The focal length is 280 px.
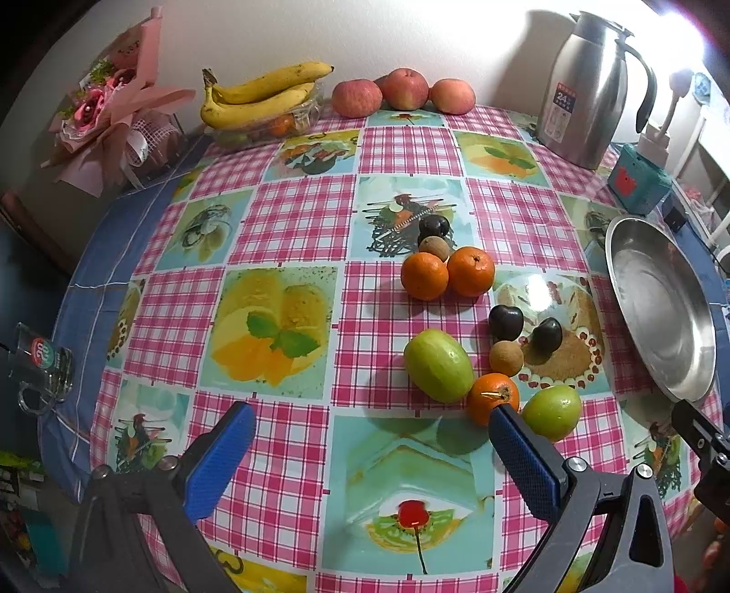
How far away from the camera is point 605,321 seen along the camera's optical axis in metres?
0.20

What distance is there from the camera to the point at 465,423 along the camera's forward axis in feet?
0.59

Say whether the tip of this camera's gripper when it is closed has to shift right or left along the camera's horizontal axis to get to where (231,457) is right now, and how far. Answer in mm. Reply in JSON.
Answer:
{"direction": "left", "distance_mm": 49}

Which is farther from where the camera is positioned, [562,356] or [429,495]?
[562,356]

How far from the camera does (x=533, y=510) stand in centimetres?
6.2

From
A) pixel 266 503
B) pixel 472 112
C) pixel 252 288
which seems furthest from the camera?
pixel 472 112

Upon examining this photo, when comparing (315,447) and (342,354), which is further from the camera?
(342,354)

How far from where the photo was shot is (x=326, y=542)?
0.14 metres

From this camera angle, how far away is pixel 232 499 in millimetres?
159

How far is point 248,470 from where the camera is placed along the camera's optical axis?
0.564 ft

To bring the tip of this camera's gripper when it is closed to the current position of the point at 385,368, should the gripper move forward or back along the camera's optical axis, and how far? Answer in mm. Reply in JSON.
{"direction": "forward", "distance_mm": 72}

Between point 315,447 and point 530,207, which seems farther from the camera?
point 530,207

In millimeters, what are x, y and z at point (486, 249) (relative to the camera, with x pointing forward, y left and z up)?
(238, -107, 66)

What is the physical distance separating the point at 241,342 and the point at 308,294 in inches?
2.79

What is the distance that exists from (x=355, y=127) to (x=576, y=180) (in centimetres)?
33.2

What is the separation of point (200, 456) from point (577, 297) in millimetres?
293

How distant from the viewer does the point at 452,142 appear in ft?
1.01

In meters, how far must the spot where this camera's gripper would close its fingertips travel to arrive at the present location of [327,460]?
0.08

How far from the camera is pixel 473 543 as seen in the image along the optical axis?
0.445 feet

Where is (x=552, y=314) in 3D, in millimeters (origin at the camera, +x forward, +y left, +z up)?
(207, -159, 5)

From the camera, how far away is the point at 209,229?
28.3 cm

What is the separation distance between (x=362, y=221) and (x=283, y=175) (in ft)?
0.45

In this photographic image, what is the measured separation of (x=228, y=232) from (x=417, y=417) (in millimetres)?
269

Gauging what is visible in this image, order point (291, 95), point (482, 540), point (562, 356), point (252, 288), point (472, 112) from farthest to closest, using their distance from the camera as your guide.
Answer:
point (472, 112) → point (291, 95) → point (252, 288) → point (562, 356) → point (482, 540)

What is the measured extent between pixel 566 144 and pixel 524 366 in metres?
0.36

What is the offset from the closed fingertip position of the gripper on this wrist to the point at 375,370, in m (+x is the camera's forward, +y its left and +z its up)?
(0.072, -0.004, -0.001)

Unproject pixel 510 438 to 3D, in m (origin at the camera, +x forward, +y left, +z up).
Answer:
(0.085, -0.050, -0.042)
